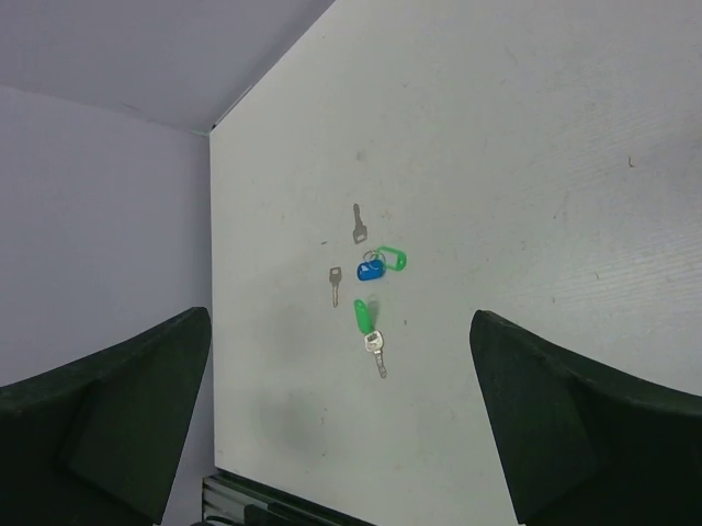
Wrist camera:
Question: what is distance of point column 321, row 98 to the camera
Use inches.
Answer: approximately 25.1 in

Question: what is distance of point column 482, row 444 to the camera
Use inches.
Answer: approximately 15.3 in

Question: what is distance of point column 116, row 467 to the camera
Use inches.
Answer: approximately 3.4 in

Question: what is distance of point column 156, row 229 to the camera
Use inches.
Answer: approximately 35.4 in

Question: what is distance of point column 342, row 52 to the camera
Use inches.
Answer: approximately 23.8 in

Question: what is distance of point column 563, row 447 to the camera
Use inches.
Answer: approximately 3.4 in

